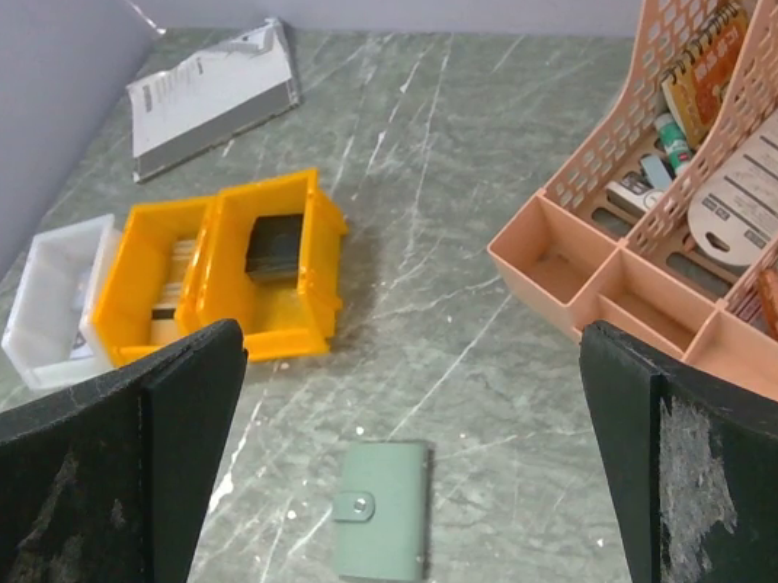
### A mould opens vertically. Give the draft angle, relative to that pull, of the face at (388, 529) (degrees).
Roughly 84°

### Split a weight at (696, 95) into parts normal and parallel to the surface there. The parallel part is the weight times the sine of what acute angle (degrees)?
Roughly 68°

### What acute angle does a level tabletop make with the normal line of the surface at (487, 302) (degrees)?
Roughly 90°

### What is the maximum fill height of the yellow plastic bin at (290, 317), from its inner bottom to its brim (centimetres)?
Roughly 7.6 cm

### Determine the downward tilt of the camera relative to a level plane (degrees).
Roughly 57°

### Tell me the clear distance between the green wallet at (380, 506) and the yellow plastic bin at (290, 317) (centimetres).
Roughly 8.9 cm

